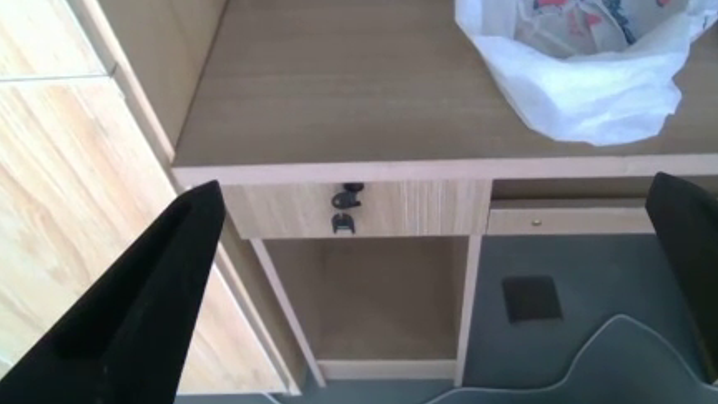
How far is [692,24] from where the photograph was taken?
0.512 m

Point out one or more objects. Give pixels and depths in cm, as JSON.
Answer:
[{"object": "bag", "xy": [580, 19], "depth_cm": 63.5}]

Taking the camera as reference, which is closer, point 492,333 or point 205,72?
point 205,72

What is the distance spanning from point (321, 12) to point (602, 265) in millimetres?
858

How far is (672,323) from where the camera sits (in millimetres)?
1097

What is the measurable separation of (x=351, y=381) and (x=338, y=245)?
0.273m

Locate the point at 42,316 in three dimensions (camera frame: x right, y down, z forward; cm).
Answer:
(-44.2, 16.1, 78.0)

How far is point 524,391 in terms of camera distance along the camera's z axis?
104.0cm

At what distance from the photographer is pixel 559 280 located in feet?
3.858

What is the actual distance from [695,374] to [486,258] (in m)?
0.467

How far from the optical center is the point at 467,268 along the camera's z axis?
28.43 inches

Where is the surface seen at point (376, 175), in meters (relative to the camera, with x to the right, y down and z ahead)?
(0.017, -0.025, 0.532)

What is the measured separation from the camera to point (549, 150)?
20.34 inches

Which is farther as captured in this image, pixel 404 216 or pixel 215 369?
pixel 215 369

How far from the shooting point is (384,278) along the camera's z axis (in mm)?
1076

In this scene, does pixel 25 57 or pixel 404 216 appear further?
pixel 404 216

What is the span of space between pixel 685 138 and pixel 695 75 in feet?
0.335

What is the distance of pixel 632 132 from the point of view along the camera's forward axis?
490 mm
